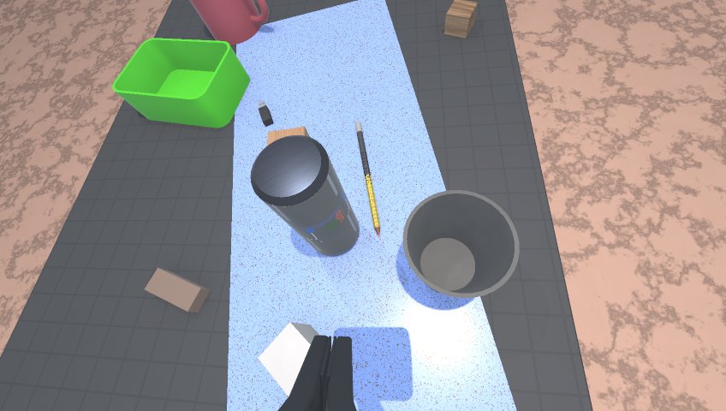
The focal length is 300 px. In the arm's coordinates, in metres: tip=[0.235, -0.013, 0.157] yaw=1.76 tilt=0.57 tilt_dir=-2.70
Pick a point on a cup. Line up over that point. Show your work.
Cup: pixel (461, 244)
Going straight down, the gripper lands at: (376, 347)
Offset right in the picture ≈ 0.079 m
Offset up in the picture ≈ 0.094 m
Picture right, in the arm's axes = (cos(yaw), sin(yaw)) = (cos(1.76), sin(1.76)) = (-0.188, 0.982)
Picture up, in the arm's axes = (-sin(yaw), cos(yaw)) = (-0.982, -0.188)
Move = offset right × picture right + offset up × picture up = 0.079 × (-0.188, 0.982) + 0.094 × (-0.982, -0.188) = (-0.107, 0.060) m
Target = tip + move = (0.235, -0.013) + (-0.107, 0.060) = (0.128, 0.047) m
Distance to move = √((-0.107)² + 0.060²) = 0.123 m
Lined up already (within 0.02 m)? 0.123 ≥ 0.02, so no
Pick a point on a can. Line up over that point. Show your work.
Can: pixel (306, 193)
Going straight down, the gripper lands at: (376, 347)
Offset right in the picture ≈ -0.031 m
Offset up in the picture ≈ 0.087 m
Picture right, in the arm's axes = (cos(yaw), sin(yaw)) = (cos(1.76), sin(1.76)) = (-0.188, 0.982)
Picture up, in the arm's axes = (-sin(yaw), cos(yaw)) = (-0.982, -0.188)
Move = offset right × picture right + offset up × picture up = -0.031 × (-0.188, 0.982) + 0.087 × (-0.982, -0.188) = (-0.080, -0.047) m
Target = tip + move = (0.235, -0.013) + (-0.080, -0.047) = (0.155, -0.060) m
Distance to move = √((-0.080)² + (-0.047)²) = 0.093 m
Lined up already (within 0.02 m)? 0.093 ≥ 0.02, so no
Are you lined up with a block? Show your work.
Block: pixel (288, 354)
Going straight down, the gripper lands at: (376, 347)
Offset right in the picture ≈ -0.060 m
Offset up in the picture ≈ -0.006 m
Picture right, in the arm's axes = (cos(yaw), sin(yaw)) = (cos(1.76), sin(1.76)) = (-0.188, 0.982)
Picture up, in the arm's axes = (-sin(yaw), cos(yaw)) = (-0.982, -0.188)
Move = offset right × picture right + offset up × picture up = -0.060 × (-0.188, 0.982) + (-0.006) × (-0.982, -0.188) = (0.017, -0.058) m
Target = tip + move = (0.235, -0.013) + (0.017, -0.058) = (0.252, -0.071) m
Distance to move = √(0.017² + (-0.058)²) = 0.060 m
Lined up (within 0.02 m)? 0.060 ≥ 0.02, so no
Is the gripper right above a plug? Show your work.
Plug: pixel (264, 114)
Going straight down, the gripper lands at: (376, 347)
Offset right in the picture ≈ -0.149 m
Offset up in the picture ≈ 0.261 m
Picture right, in the arm's axes = (cos(yaw), sin(yaw)) = (cos(1.76), sin(1.76)) = (-0.188, 0.982)
Picture up, in the arm's axes = (-sin(yaw), cos(yaw)) = (-0.982, -0.188)
Move = offset right × picture right + offset up × picture up = -0.149 × (-0.188, 0.982) + 0.261 × (-0.982, -0.188) = (-0.228, -0.195) m
Target = tip + move = (0.235, -0.013) + (-0.228, -0.195) = (0.007, -0.208) m
Distance to move = √((-0.228)² + (-0.195)²) = 0.300 m
Lined up (within 0.02 m)? 0.300 ≥ 0.02, so no
